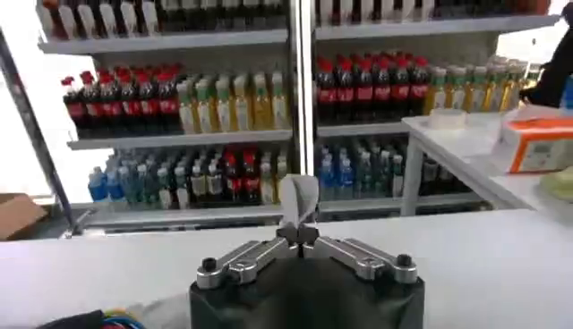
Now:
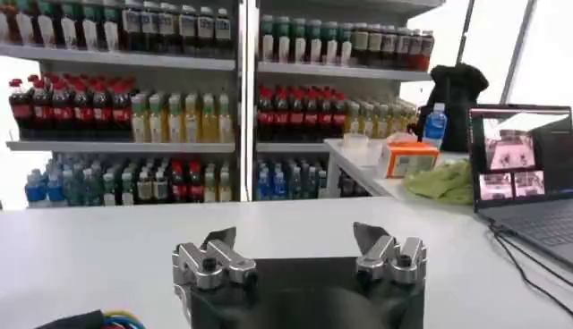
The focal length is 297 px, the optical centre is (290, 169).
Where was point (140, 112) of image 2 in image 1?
[187, 101]
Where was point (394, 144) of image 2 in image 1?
[521, 123]
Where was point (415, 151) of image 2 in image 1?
[564, 133]
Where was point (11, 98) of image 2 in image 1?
[65, 98]
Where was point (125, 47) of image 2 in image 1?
[167, 29]
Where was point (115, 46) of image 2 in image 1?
[156, 29]
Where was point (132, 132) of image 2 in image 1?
[181, 124]
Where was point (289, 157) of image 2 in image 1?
[356, 140]
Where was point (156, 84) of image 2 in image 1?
[204, 67]
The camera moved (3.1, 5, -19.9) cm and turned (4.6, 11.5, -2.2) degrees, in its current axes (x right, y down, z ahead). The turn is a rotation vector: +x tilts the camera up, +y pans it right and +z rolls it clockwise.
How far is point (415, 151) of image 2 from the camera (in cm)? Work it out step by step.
In image 1: (564, 133)
Lens distortion: small
With the camera's turn undone = (564, 133) rotated by (-4.6, -11.5, 2.2) degrees = (469, 168)
Parallax in x = 469 - 415 = 54 px
Pixels from centre = 469 - 290 = 179 px
Depth = (focal length * move right - pixels from centre * move ahead) / parallax = (297 * 3.1 - 179 * (-19.9)) / 54 = (920.7 - (-3562.1)) / 54 = 4482.8 / 54 = 83.0 cm
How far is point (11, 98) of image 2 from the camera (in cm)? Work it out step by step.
In image 1: (65, 98)
Lens distortion: small
With the camera's turn undone = (65, 98) rotated by (-4.6, -11.5, 2.2) degrees = (-38, 100)
Parallax in x = -38 - 11 = -49 px
Pixels from centre = -38 - 290 = -328 px
Depth = (focal length * move right - pixels from centre * move ahead) / parallax = (297 * 3.1 - (-328) * (-19.9)) / (-49) = (920.7 - 6527.2) / (-49) = -5606.5 / (-49) = 114.4 cm
